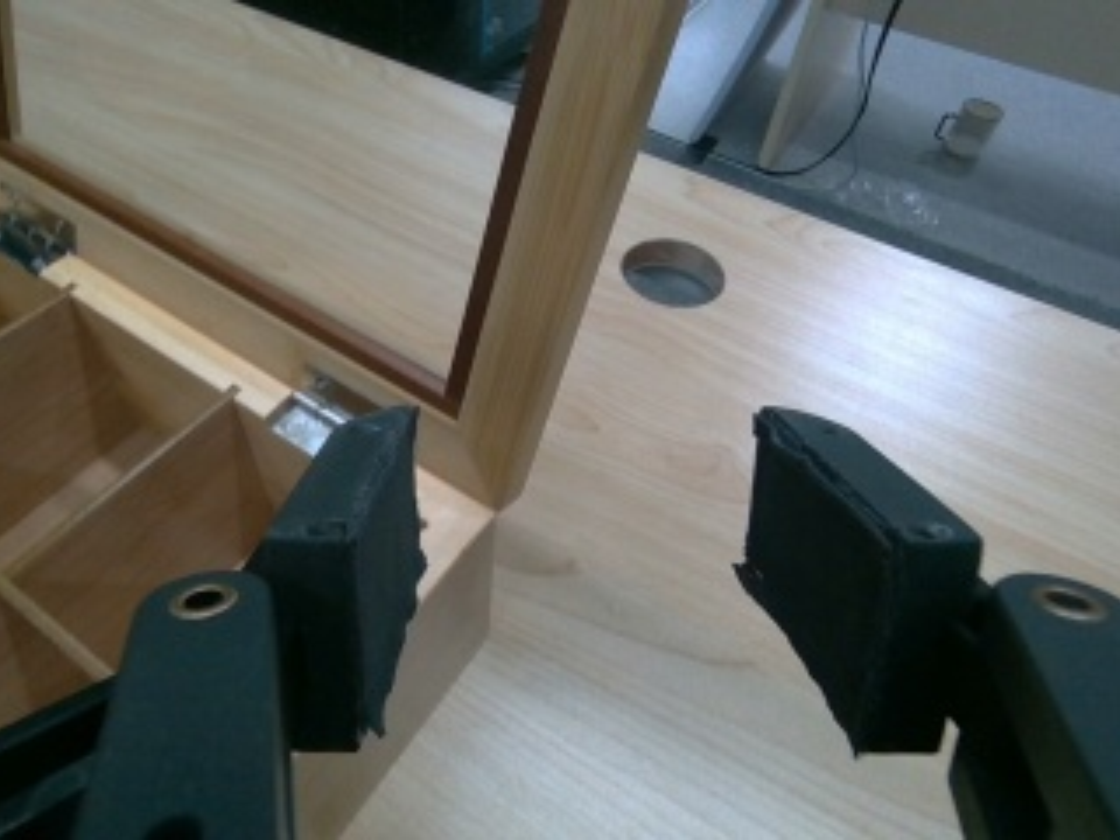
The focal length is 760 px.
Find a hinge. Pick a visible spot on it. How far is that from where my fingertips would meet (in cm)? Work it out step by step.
Where the fingertips would meet: at (583, 464), depth ~ 11.2 cm
Hinge: at (22, 232), depth ~ 24.5 cm
Ahead = object depth - fingertip depth = 24.5 - 11.2 = 13.3 cm
Right of the fingertips ~ -17.1 cm
Down from the fingertips ~ -6.7 cm
Straight-line distance = sqrt(ahead**2 + right**2 + down**2) = sqrt(13.3**2 + (-17.1)**2 + (-6.7)**2) = 22.7 cm
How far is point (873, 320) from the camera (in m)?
0.350
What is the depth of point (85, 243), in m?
0.234
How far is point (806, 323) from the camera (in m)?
0.345
